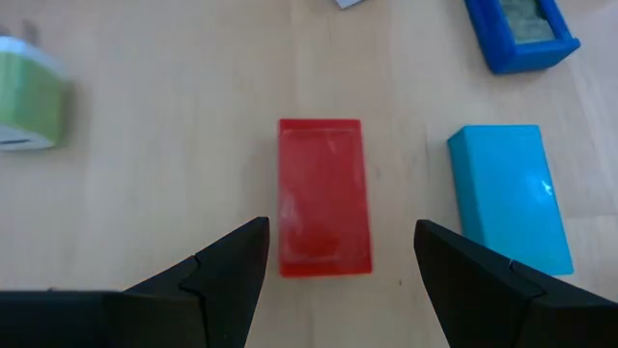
1. does the gripper need to shift left to line up with the teal block at (508, 196)
Options: Yes | No
No
2. What's the distance to the teal block at (508, 196) from the camera position?
Options: 0.226 meters | 0.066 meters | 0.122 meters | 0.035 meters
0.122 meters
3. In the wrist-mounted camera's picture, how far above or below the tool's aim does the teal block at (508, 196) appear?
0.007 meters up
